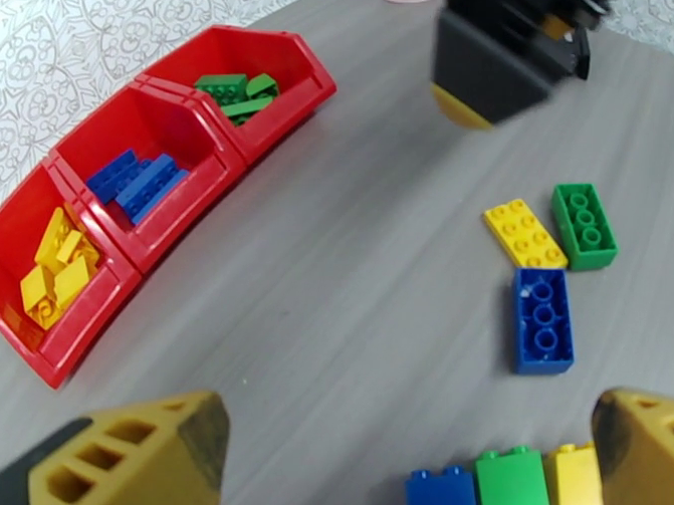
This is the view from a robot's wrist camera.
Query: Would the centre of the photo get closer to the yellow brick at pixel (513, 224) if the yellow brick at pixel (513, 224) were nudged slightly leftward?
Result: yes
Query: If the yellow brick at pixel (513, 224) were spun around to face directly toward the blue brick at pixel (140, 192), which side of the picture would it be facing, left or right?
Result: left
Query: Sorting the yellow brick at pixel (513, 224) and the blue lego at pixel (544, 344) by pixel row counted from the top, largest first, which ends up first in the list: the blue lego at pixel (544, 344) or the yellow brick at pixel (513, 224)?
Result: the blue lego
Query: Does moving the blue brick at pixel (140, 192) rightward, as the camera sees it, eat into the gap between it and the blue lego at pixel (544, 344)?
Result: yes
